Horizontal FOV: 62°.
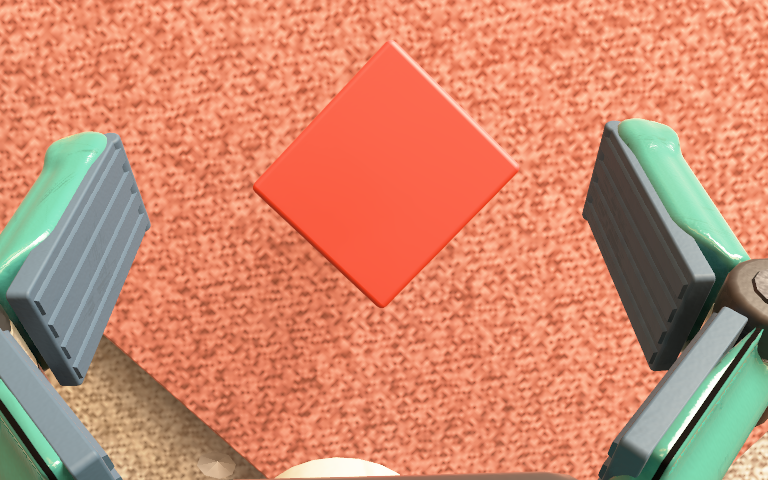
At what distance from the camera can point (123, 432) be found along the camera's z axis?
1.371ft

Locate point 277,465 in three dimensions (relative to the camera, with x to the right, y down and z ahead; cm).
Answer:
(-6.5, 13.7, 38.6)

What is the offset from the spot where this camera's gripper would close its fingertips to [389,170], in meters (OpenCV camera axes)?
(0.006, -0.006, 0.051)

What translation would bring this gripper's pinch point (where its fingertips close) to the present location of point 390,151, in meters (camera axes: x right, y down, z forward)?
(0.006, -0.011, 0.050)

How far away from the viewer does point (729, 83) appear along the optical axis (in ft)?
1.176

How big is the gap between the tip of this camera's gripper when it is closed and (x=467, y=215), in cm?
6.0

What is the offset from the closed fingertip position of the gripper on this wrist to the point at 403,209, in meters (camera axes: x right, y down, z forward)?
(0.010, 0.005, 0.052)

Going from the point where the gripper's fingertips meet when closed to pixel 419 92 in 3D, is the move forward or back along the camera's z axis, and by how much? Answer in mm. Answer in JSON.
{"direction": "forward", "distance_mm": 48}

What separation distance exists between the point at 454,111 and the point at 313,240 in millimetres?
56

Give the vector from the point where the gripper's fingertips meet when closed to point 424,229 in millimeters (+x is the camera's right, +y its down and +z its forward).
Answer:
(16, 11, 53)

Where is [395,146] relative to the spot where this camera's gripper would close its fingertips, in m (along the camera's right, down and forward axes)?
(0.007, -0.013, 0.050)

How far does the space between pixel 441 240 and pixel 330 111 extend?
50 mm

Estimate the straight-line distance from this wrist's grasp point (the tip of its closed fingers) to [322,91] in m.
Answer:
0.234

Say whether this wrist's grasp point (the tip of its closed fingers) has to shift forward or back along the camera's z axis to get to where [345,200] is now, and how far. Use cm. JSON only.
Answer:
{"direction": "forward", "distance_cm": 5.2}

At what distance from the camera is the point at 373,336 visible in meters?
0.376

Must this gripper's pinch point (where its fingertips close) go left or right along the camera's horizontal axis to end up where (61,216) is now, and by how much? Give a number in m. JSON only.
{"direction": "left", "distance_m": 0.051}

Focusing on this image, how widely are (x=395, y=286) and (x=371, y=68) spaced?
0.210 ft

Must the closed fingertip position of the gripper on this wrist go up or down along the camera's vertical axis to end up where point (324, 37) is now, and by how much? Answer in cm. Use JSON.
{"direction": "up", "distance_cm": 9.8}

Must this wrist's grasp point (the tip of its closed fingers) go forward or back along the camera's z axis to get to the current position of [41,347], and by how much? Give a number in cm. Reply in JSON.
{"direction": "back", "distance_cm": 3.2}

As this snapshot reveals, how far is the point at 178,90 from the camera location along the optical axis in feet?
1.168
